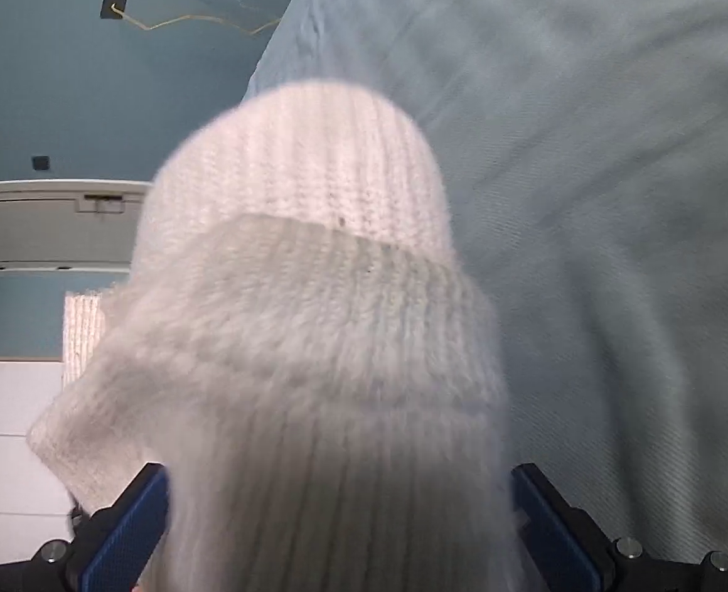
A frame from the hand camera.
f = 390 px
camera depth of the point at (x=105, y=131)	133.9 cm
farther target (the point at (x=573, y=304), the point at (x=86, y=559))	The point at (x=573, y=304)
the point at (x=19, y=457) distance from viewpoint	94.7 cm
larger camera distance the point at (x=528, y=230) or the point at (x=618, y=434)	The point at (x=528, y=230)
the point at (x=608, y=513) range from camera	9.5 cm
